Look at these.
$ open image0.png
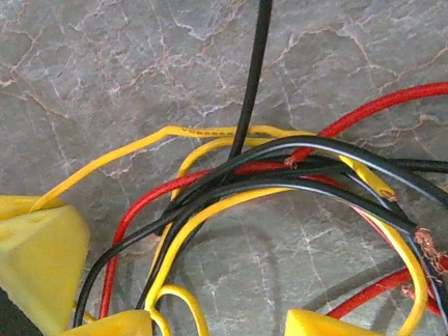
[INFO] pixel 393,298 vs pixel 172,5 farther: Pixel 172,5
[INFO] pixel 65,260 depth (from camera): 127 mm
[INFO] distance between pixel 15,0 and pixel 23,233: 110 mm
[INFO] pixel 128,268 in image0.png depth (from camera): 159 mm
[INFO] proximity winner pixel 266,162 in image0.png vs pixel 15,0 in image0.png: Pixel 266,162 in image0.png
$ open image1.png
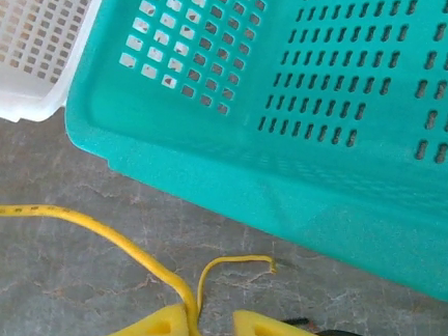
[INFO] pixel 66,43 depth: 451 mm
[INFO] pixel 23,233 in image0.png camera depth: 118 mm
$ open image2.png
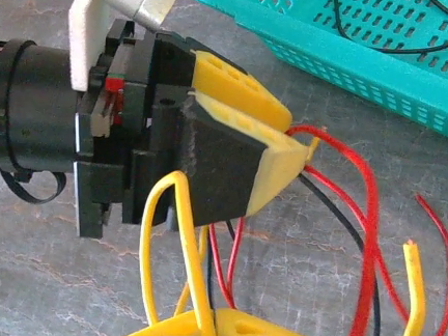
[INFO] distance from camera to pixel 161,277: 305 mm
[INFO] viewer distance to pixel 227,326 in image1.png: 238 mm
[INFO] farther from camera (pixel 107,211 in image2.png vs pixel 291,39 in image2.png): Pixel 291,39 in image2.png
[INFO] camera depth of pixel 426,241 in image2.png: 260 mm
